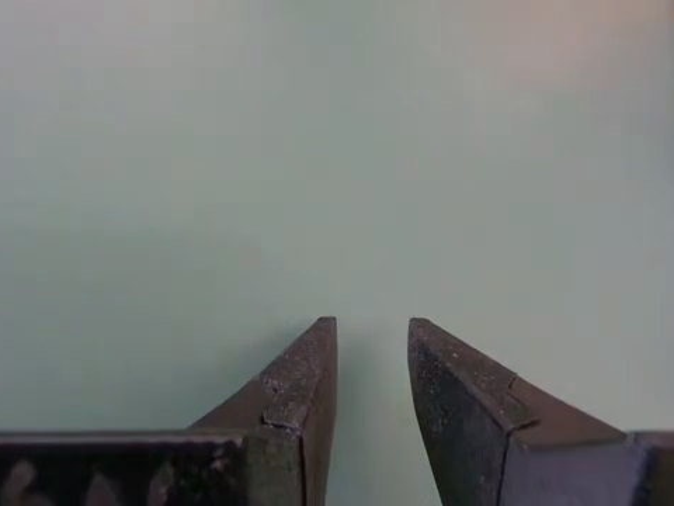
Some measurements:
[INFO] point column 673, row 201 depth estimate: 194 millimeters
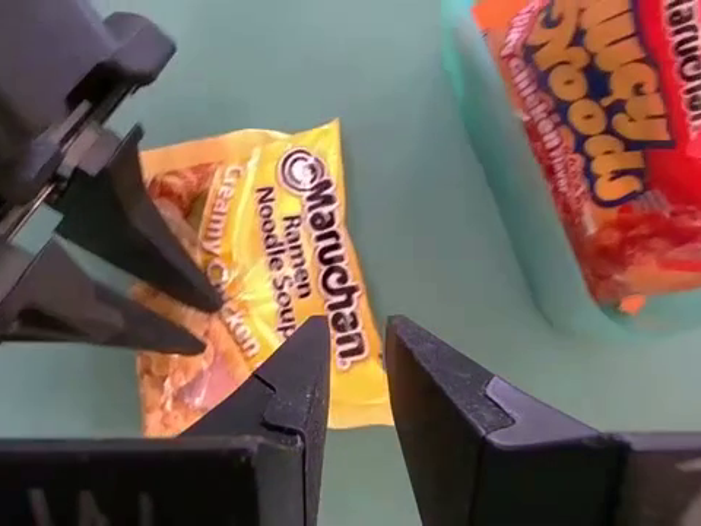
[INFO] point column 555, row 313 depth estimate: 221 millimeters
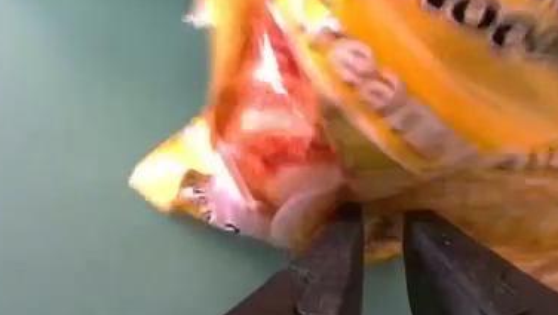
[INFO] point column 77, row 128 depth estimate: 120 millimeters
